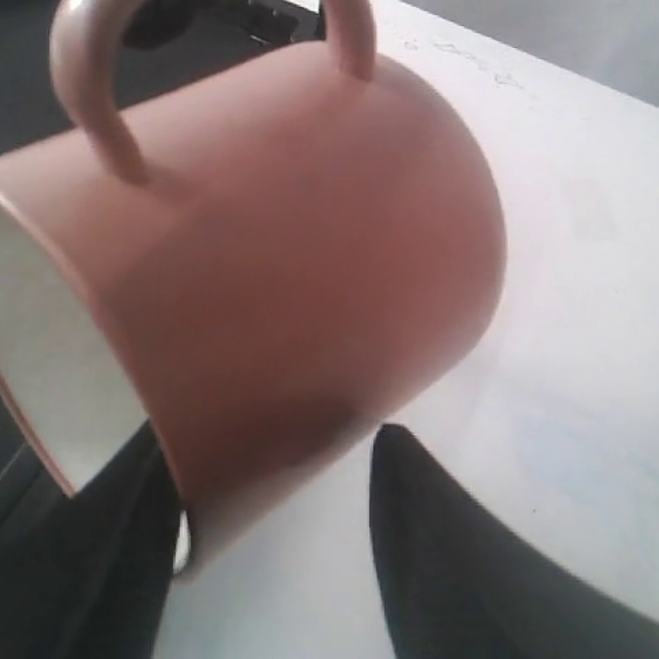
Your fingertips get to the mug if you move the hand 0.004 m left, 0.044 m up and 0.007 m back.
